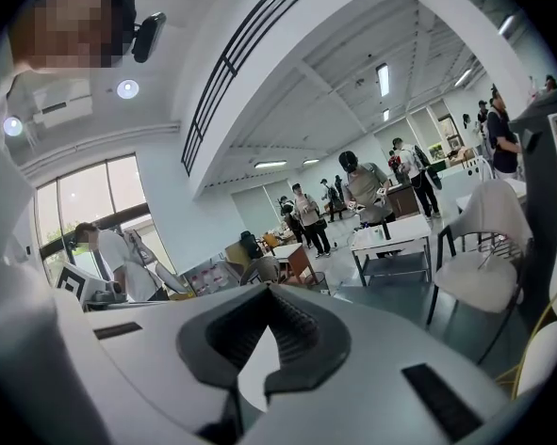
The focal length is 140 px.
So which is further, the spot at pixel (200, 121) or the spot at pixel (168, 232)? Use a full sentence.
In terms of distance to the camera, between the spot at pixel (200, 121) and the spot at pixel (168, 232) the larger belongs to the spot at pixel (168, 232).
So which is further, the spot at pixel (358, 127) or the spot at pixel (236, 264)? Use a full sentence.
In terms of distance to the camera, between the spot at pixel (358, 127) and the spot at pixel (236, 264) the larger belongs to the spot at pixel (358, 127).
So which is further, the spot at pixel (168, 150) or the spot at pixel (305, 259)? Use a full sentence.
In terms of distance to the camera, between the spot at pixel (168, 150) and the spot at pixel (305, 259) the larger belongs to the spot at pixel (168, 150).
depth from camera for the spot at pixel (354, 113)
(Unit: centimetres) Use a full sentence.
From the viewpoint of this photo, the spot at pixel (354, 113) is 305 cm away.
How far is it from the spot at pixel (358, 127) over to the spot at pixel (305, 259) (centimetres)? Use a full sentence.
The distance separating the spot at pixel (358, 127) and the spot at pixel (305, 259) is roughly 489 cm.
